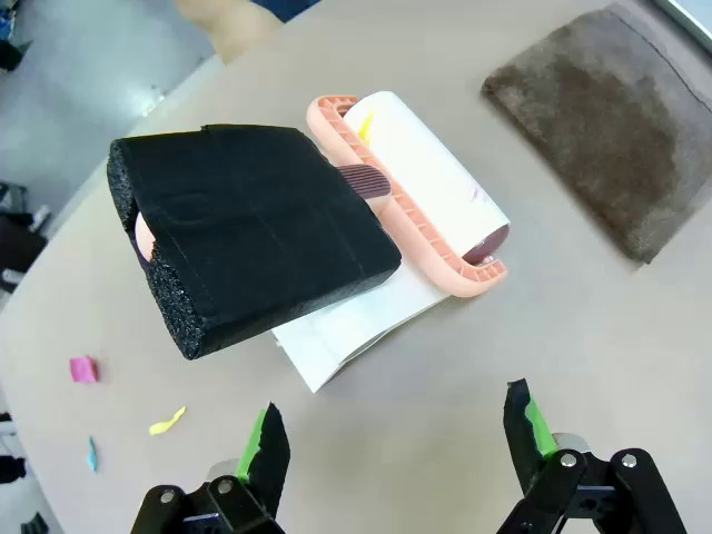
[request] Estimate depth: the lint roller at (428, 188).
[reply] 19.2 cm
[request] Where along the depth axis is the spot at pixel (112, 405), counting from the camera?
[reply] 27.1 cm
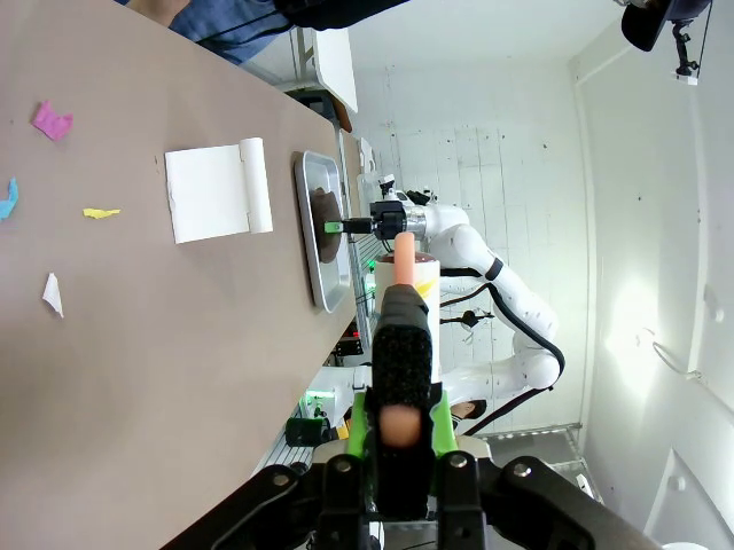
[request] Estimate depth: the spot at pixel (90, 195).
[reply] 29.8 cm
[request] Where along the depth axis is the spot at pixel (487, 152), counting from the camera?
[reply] 356.8 cm
